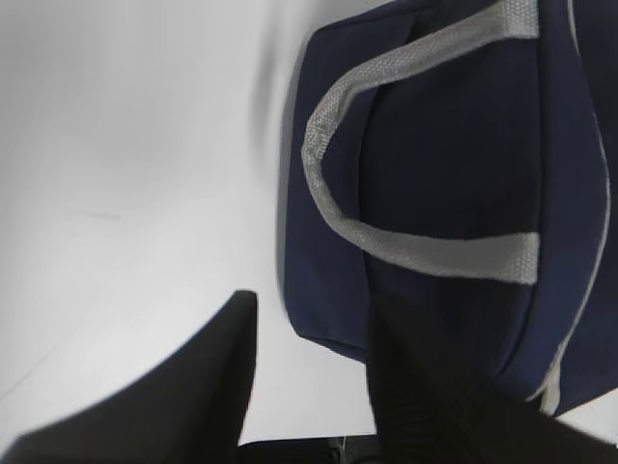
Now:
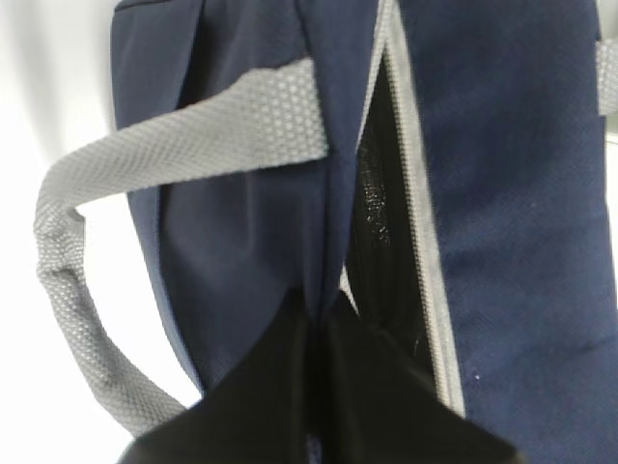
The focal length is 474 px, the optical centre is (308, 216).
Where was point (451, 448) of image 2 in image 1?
on the gripper
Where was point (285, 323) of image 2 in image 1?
on the gripper
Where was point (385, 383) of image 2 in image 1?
on the gripper
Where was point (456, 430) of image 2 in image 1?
on the gripper
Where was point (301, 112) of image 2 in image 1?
out of view
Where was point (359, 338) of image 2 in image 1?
on the gripper
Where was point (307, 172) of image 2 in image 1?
out of view
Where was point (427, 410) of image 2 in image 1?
on the gripper
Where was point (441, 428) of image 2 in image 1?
on the gripper
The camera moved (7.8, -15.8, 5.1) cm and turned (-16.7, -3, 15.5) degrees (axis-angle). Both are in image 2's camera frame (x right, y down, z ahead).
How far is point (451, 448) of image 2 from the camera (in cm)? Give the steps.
In image 1: it moves with the camera, so can't triangulate
Depth by eye: about 5.7 cm
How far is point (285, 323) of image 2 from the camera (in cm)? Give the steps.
In image 1: it moves with the camera, so can't triangulate
Depth by eye: about 9.7 cm
